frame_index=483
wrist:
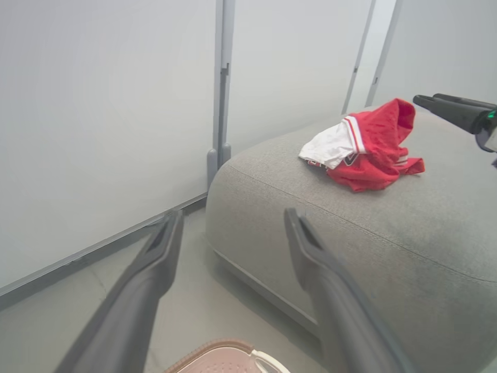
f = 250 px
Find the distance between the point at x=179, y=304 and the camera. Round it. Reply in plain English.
I'd say 60 centimeters.

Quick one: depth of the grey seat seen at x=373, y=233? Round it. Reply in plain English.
I'd say 38 centimeters.

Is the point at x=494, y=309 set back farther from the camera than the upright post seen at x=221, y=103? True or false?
false

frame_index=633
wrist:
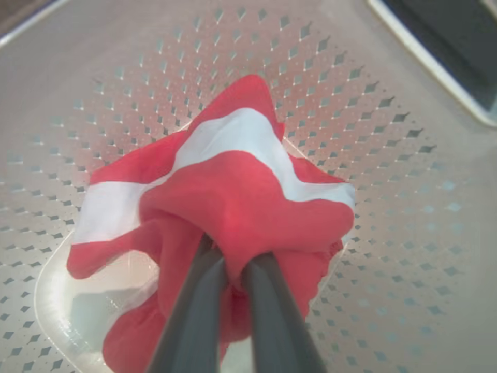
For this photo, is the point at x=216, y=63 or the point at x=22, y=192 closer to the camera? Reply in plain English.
the point at x=22, y=192

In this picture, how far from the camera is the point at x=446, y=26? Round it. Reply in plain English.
Its depth is about 21 centimeters.

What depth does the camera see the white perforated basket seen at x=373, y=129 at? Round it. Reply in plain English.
The depth is 15 centimeters.

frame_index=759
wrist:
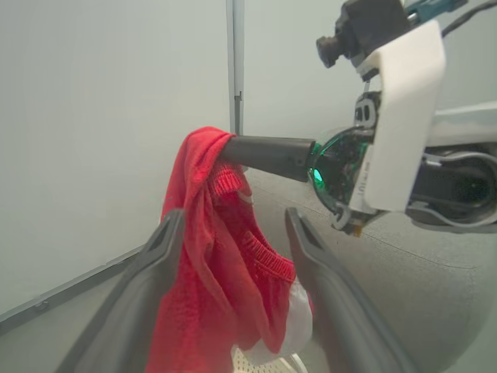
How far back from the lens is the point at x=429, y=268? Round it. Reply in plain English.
Its depth is about 40 centimeters.

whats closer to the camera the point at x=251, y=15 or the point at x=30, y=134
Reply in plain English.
Looks like the point at x=30, y=134.

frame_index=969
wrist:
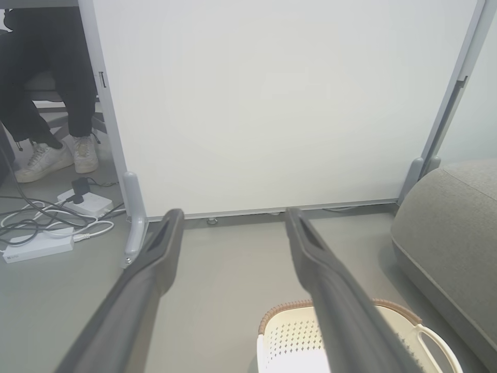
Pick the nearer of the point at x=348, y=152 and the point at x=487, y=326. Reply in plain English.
That's the point at x=487, y=326.

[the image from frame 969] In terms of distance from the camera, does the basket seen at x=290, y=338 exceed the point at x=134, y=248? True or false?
false

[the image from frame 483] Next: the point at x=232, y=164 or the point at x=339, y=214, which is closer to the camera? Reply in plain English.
Should be the point at x=339, y=214.

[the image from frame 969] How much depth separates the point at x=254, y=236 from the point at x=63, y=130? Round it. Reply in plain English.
The gap is 42 centimeters.

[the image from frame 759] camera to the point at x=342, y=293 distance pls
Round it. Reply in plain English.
The point at x=342, y=293 sits about 7 centimeters away.

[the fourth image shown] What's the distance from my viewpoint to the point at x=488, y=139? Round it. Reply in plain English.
Around 90 centimeters.

